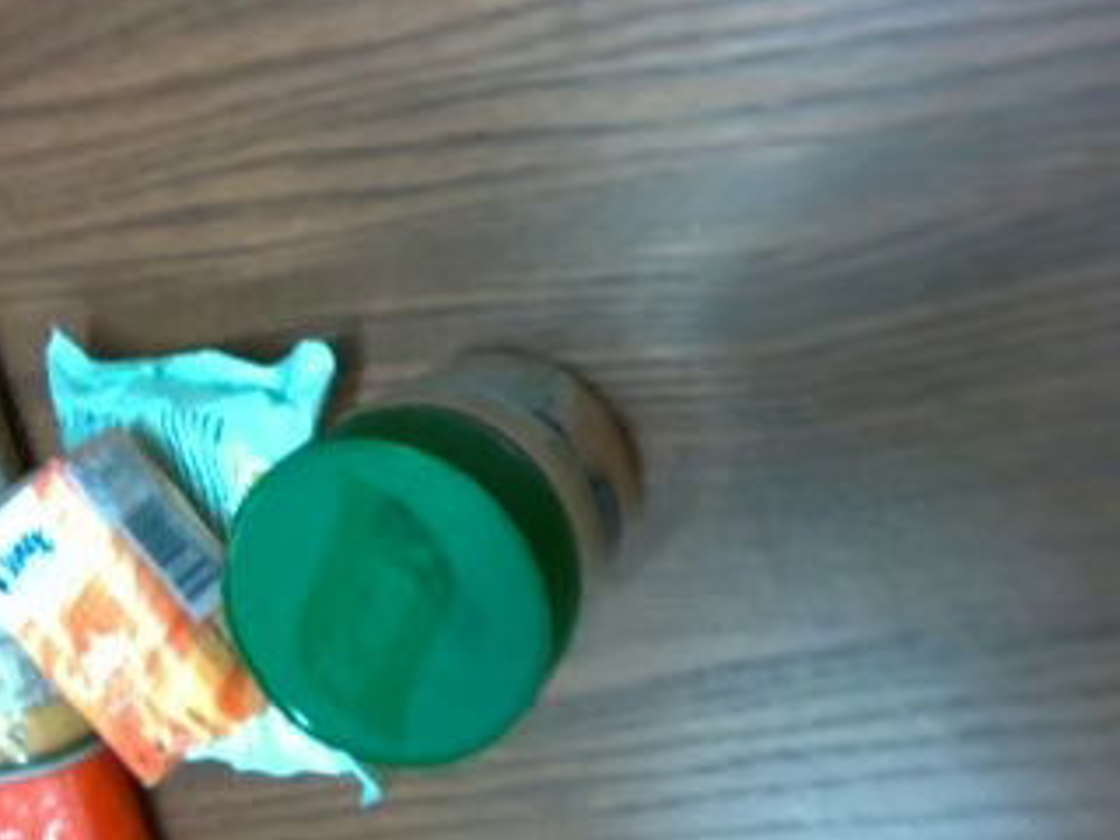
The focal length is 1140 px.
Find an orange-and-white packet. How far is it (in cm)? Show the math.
Pixel: (92, 568)
Edges: (22, 487), (239, 724)
Size in pixels = √((239 − 22)² + (724 − 487)²) = 321 px
Real size ≈ 7.2 cm
Distance from the camera = focal length × real size ÷ size in pixels = 1140 × 7.2 ÷ 321 = 25.6 cm
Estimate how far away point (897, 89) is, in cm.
22.6
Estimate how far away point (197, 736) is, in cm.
26.9
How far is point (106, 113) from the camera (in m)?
0.28
